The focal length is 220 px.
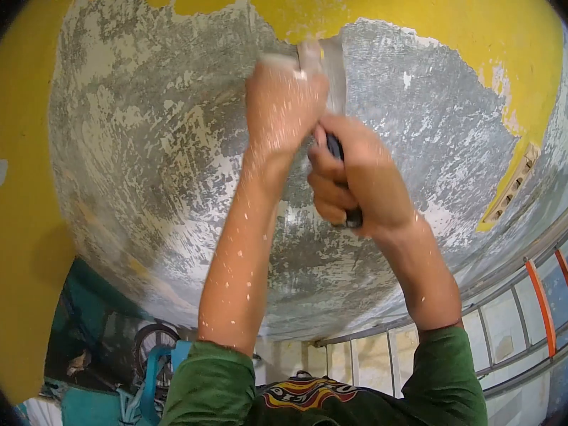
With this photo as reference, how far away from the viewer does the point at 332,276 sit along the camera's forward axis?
576 mm

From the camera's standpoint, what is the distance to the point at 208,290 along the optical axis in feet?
0.707

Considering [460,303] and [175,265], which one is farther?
[175,265]

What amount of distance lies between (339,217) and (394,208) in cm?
4.9

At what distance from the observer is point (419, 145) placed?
0.884 feet

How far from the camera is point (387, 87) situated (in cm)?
21.5

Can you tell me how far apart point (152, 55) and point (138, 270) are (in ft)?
2.335

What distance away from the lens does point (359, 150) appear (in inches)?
6.06

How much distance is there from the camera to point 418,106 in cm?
22.6

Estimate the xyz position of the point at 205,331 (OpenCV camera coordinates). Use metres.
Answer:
(-0.092, 0.137, 0.215)

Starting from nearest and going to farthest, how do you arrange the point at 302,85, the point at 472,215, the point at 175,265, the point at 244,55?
the point at 302,85, the point at 244,55, the point at 472,215, the point at 175,265

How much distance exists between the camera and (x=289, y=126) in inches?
6.41

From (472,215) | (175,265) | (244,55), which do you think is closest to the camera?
(244,55)

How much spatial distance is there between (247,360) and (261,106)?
0.271 metres

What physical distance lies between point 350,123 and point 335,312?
840mm

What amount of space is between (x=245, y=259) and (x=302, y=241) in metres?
0.271

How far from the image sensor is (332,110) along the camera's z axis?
0.623 feet

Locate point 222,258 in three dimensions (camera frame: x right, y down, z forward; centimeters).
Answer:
(-5.8, 4.4, 20.0)

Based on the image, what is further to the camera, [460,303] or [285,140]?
[460,303]

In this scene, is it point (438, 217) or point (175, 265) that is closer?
point (438, 217)

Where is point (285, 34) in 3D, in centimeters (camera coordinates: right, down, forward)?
(0.0, -19.4, 18.0)

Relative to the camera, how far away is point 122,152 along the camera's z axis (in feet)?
0.960

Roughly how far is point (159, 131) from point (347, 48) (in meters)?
0.274
